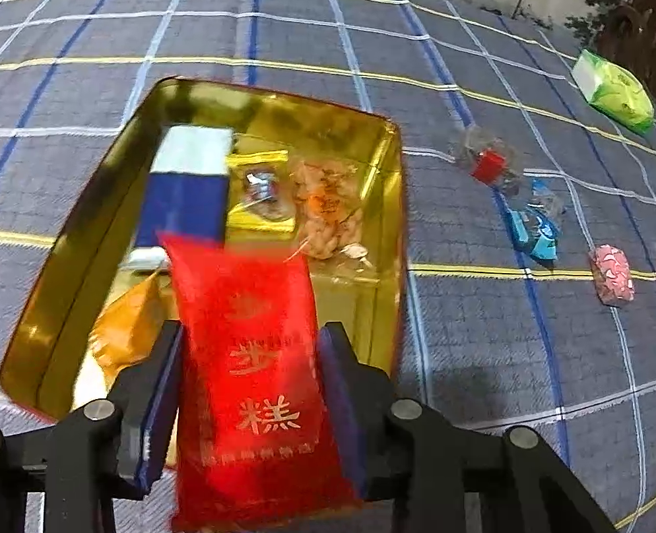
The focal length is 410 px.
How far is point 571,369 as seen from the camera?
258 mm

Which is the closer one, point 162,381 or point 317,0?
point 162,381

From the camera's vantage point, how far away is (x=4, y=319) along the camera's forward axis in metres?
0.189

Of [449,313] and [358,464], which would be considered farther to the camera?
[449,313]

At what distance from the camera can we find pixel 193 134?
0.873 feet

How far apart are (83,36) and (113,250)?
1.003 ft

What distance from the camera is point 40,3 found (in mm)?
373

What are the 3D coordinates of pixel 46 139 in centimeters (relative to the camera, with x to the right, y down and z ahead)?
(-22.6, -10.2, 26.0)

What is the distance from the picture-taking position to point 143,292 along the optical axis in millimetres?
182

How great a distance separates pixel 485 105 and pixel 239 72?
26.3 cm

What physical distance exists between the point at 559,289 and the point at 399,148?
175 millimetres

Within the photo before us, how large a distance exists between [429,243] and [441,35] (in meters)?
0.352

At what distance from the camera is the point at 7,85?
28.3 cm

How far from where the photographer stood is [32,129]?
263mm

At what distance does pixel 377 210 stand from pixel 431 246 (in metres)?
0.046

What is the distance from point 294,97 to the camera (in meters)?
0.263

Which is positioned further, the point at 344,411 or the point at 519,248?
the point at 519,248

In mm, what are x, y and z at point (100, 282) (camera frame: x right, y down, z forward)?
(-134, 12, 215)

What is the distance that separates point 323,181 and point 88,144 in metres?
0.187

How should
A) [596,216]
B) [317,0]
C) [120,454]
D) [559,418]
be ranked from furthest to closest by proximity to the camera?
[317,0] → [596,216] → [559,418] → [120,454]

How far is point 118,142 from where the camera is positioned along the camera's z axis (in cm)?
21.2

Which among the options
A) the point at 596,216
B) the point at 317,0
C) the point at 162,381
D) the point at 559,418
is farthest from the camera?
the point at 317,0

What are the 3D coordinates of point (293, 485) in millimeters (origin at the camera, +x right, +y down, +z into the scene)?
(-7, 58, 97)
